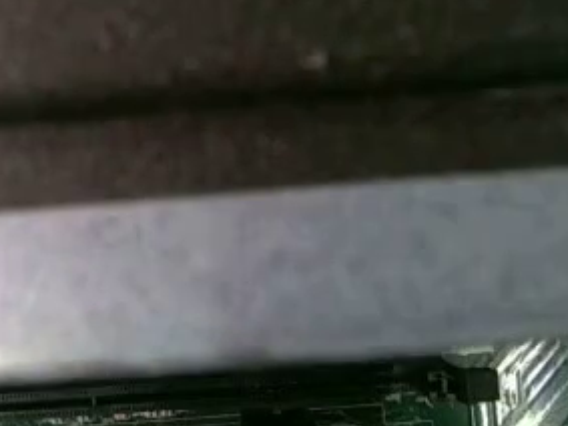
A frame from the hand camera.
Order the spot at pixel (x=408, y=378) and the spot at pixel (x=494, y=276) by distance to the camera: which is closest? Answer in JSON.
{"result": "spot at pixel (x=494, y=276)"}
Order the spot at pixel (x=201, y=25) and the spot at pixel (x=450, y=424) by distance to the camera: which is closest? Answer in JSON.
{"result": "spot at pixel (x=201, y=25)"}
Order the spot at pixel (x=392, y=93) and the spot at pixel (x=480, y=420) by distance to the camera: which is closest? Answer in JSON.
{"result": "spot at pixel (x=392, y=93)"}
What's the distance from my viewpoint to the spot at pixel (x=31, y=191) in inches? Answer in JSON.
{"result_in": 1.2}
distance the spot at pixel (x=392, y=93) and the spot at pixel (x=31, y=191)
[inches] Answer in JSON.
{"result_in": 0.6}
Calculate the distance from the spot at pixel (x=494, y=276) to the spot at pixel (x=408, y=378). [inches] Answer in JSON.
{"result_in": 6.1}
Distance of the spot at pixel (x=201, y=25) relative to the spot at pixel (x=450, y=424) in inches? Answer in JSON.
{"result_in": 6.6}
